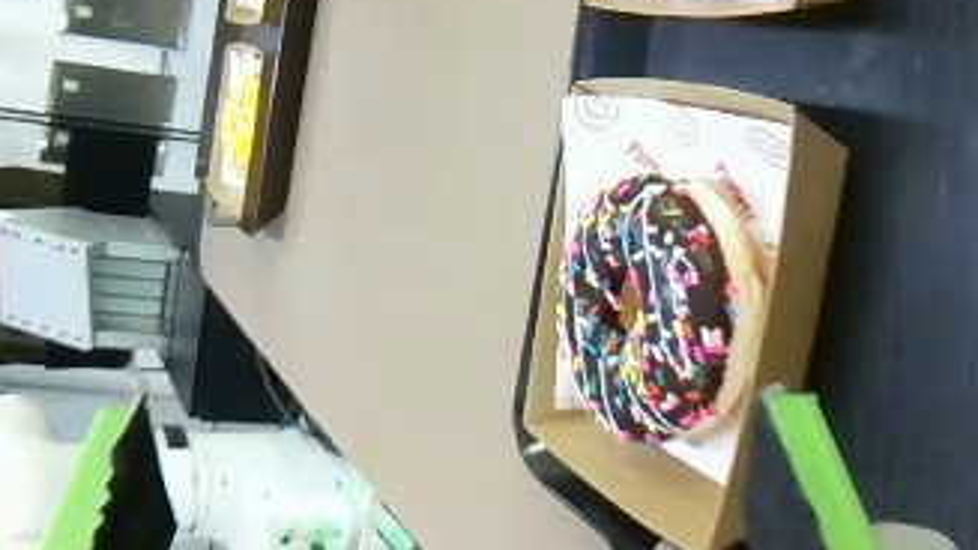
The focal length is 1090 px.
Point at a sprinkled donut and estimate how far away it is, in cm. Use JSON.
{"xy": [656, 270], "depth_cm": 35.5}
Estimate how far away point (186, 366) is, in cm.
185.9
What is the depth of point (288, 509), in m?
1.031
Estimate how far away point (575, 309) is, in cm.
39.7
